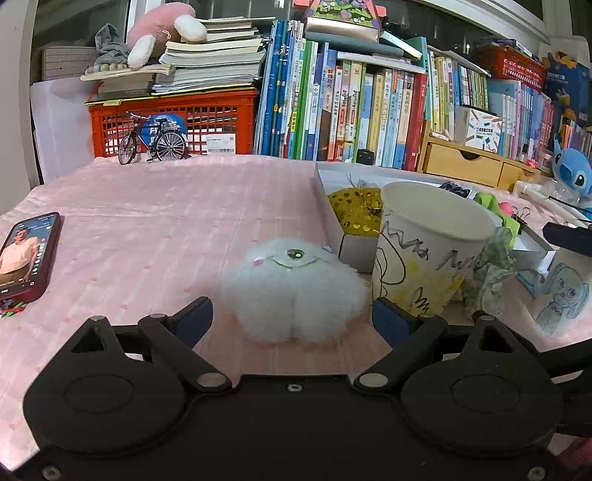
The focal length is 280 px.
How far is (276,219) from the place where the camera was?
0.309m

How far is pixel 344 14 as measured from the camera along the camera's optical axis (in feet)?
1.600

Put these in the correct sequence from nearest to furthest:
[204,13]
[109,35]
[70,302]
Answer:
[70,302], [109,35], [204,13]

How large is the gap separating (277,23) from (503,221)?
0.512 metres

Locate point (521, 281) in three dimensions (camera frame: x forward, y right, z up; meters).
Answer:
(0.229, 0.255, -0.054)

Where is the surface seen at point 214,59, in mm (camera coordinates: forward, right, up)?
(430, -150, 325)

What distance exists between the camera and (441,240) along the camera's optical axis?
126 mm

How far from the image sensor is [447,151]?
0.548m

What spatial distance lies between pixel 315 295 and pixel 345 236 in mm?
71

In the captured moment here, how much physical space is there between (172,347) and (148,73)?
0.540 meters

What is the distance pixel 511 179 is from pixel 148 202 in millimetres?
831

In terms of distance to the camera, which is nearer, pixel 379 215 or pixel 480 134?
pixel 379 215

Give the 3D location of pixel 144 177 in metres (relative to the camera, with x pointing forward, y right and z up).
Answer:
(0.406, -0.248, 0.092)

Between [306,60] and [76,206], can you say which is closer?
[76,206]

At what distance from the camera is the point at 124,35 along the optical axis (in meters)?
0.503

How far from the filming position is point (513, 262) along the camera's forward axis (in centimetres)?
16.9

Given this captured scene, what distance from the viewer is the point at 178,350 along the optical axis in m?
0.070

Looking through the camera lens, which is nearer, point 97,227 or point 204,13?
point 97,227

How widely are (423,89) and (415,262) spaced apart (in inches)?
20.83

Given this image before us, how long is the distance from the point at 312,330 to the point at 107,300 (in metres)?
0.154

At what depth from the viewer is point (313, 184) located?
0.423 m

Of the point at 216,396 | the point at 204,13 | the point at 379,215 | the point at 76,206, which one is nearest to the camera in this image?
the point at 216,396

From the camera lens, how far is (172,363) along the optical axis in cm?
6.4
